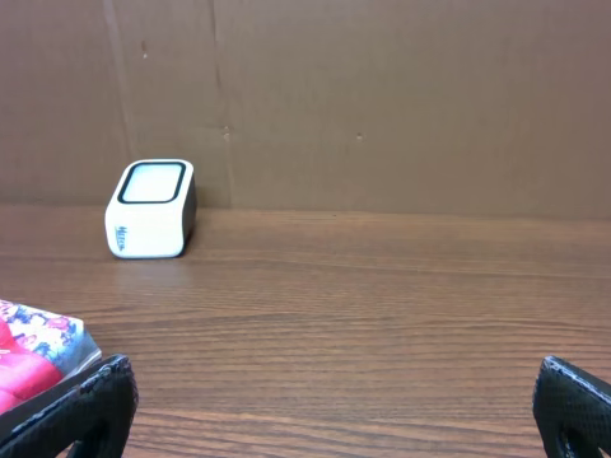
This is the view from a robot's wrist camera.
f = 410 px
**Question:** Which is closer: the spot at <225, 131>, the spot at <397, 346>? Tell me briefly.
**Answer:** Going with the spot at <397, 346>.

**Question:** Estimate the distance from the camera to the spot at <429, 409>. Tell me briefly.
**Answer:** Its depth is about 30.3 cm.

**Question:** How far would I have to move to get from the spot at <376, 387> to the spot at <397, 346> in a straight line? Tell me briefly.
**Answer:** They're about 5.3 cm apart.

